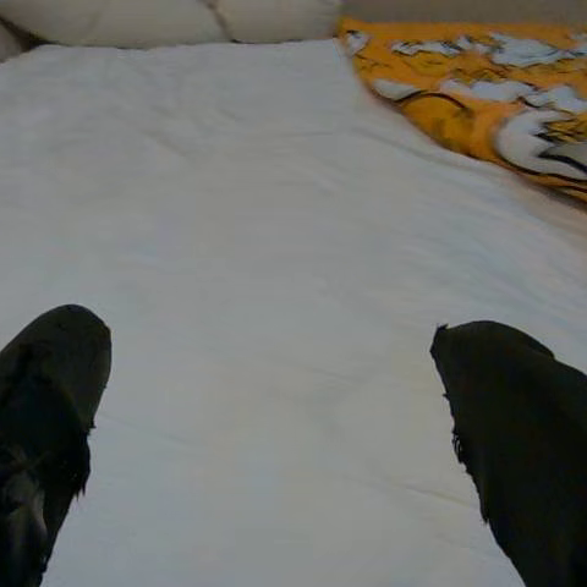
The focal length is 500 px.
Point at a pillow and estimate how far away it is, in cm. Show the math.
Position in the image: (114, 23)
Endpoints: (14, 23), (334, 23)
Size in the image = 334 - 14 = 320 px
Physical size ≈ 66.6 cm
Depth = focal length × physical size / size in the image = 500 × 66.6 / 320 = 104.1 cm
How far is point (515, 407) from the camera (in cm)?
7.6
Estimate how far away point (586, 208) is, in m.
0.459
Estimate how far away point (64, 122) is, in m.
0.695
